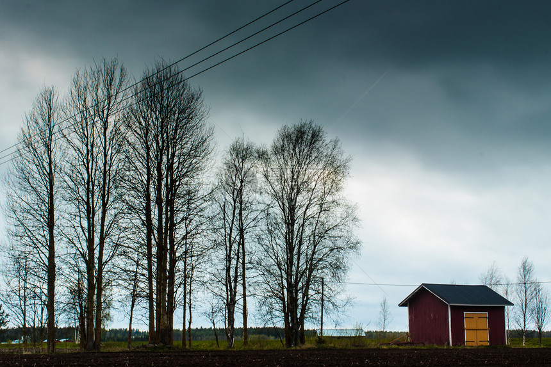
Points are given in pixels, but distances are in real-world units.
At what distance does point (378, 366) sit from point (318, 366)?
5.57 ft

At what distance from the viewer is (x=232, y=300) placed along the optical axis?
27.9 m

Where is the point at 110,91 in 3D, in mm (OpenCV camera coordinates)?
(-8885, -4934, 24812)

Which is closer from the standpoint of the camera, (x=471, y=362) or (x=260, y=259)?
(x=471, y=362)

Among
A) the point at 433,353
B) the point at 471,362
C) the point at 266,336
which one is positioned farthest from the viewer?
the point at 266,336

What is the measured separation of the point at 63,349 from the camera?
28.3 metres

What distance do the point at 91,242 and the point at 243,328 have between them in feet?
39.4

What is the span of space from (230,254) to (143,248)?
794cm

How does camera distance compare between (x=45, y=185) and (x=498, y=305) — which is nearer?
(x=45, y=185)

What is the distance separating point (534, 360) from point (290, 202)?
14474 millimetres

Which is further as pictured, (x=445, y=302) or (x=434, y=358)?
(x=445, y=302)

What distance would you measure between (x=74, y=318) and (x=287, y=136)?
50.5ft

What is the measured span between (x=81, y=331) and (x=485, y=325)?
93.1 ft

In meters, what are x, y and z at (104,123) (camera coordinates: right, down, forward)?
(-9.00, -3.17, 24.28)

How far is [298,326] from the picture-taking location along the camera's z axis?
25641 mm

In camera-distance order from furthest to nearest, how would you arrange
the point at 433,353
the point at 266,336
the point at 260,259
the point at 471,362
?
1. the point at 266,336
2. the point at 260,259
3. the point at 433,353
4. the point at 471,362

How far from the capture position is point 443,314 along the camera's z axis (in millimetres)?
34719

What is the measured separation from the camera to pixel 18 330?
35.4m

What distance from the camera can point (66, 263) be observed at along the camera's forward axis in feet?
74.2

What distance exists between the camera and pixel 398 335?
138 ft

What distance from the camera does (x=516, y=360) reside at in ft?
52.4

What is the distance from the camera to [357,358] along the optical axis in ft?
51.5

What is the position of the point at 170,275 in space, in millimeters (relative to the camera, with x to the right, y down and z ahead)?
(-4993, 4341, 21828)
